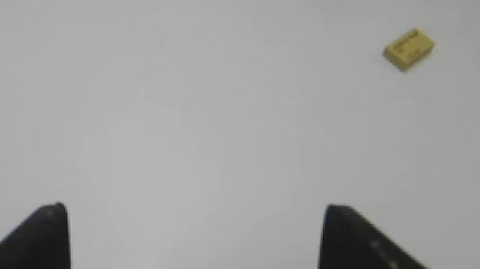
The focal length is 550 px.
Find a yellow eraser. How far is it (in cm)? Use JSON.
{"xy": [413, 46], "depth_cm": 41.6}
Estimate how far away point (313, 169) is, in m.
0.372
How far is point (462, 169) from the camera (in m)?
0.370
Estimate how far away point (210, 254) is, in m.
0.342
